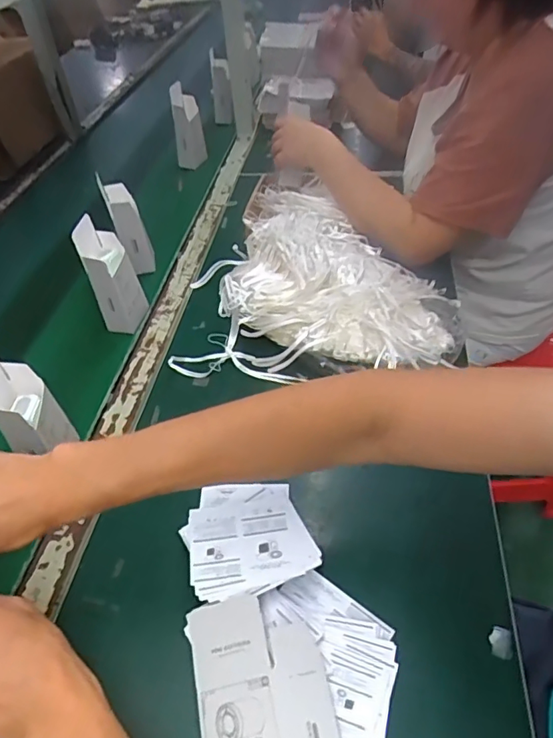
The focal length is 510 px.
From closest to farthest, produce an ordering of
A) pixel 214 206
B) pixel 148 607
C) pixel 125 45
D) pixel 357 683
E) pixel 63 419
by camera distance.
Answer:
pixel 357 683, pixel 148 607, pixel 63 419, pixel 214 206, pixel 125 45

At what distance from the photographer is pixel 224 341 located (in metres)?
0.679

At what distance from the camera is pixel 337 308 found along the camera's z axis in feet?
2.105

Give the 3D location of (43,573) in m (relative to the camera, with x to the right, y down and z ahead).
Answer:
(-0.221, 0.193, 0.484)

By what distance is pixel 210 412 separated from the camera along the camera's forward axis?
0.400m

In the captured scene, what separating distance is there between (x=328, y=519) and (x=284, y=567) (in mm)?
92

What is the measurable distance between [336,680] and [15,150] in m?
1.278

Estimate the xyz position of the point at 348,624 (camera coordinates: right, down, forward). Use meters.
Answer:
(0.061, 0.216, 0.433)

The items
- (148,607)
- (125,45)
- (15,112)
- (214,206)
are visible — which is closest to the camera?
(148,607)

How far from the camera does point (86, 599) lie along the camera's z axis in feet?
1.559

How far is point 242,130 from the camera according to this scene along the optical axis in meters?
1.165

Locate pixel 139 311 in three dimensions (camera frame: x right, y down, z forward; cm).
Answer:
(-19.6, -8.3, 72.9)

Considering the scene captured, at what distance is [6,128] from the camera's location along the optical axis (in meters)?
1.144

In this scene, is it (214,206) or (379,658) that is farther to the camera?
(214,206)

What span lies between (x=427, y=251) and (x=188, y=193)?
1.792 feet

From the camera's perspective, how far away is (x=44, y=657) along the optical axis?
347mm

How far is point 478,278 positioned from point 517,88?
0.289 m

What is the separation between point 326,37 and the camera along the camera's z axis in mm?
861

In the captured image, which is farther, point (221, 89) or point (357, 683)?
point (221, 89)

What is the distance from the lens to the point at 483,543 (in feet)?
1.561

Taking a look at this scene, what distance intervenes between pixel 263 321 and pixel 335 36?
1.732ft

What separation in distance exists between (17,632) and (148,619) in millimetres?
144
